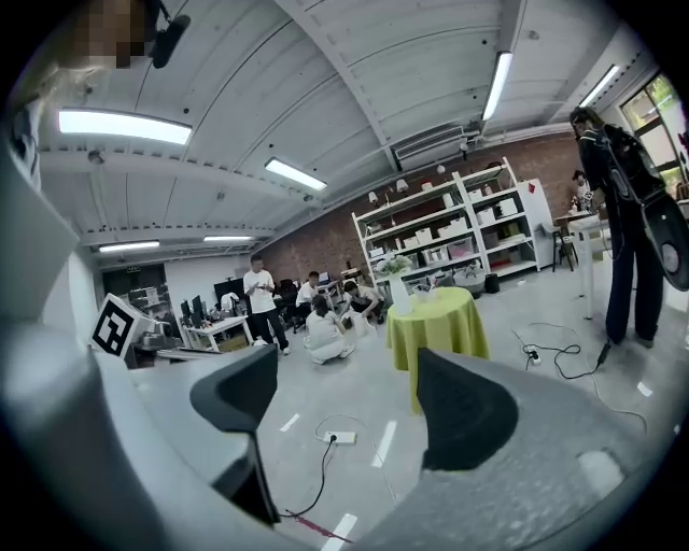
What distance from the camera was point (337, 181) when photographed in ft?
10.60

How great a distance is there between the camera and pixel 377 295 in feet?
8.19

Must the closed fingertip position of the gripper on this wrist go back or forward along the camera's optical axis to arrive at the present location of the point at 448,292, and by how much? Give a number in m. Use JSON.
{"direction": "forward", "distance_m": 0.813}

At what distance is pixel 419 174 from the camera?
2911 millimetres

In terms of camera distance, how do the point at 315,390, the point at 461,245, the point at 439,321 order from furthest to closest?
1. the point at 461,245
2. the point at 315,390
3. the point at 439,321

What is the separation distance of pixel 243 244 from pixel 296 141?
13.191 ft

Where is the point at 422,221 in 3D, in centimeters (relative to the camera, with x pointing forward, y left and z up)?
(263.3, -135.6, 85.5)

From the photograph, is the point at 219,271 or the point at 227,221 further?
the point at 219,271

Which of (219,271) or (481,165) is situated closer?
(481,165)

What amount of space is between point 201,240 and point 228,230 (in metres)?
0.81

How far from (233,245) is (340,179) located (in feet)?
12.46

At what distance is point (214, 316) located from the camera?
2416mm

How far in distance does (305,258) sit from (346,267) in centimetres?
129.8

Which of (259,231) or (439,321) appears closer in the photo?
(439,321)

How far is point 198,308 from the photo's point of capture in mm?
1853

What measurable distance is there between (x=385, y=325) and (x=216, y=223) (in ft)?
13.62

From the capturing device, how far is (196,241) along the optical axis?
3.28 metres

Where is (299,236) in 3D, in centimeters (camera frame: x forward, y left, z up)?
(448.9, 131.0, 95.9)

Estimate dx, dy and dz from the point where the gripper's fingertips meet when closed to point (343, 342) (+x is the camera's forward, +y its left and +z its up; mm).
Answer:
(1569, 10, -746)

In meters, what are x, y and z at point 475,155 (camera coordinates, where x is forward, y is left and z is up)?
(2.323, -2.614, 2.304)

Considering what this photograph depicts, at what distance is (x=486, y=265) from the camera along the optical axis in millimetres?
2121

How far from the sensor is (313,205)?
3.72 meters

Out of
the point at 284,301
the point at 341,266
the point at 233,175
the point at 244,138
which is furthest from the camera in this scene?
the point at 341,266

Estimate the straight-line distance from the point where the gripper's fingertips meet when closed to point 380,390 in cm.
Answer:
135.5

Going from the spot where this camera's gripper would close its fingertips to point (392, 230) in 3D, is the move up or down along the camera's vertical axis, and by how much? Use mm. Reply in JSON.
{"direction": "up", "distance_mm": 767}

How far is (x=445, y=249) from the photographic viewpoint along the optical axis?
7.772 ft

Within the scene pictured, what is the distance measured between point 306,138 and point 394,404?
3022mm
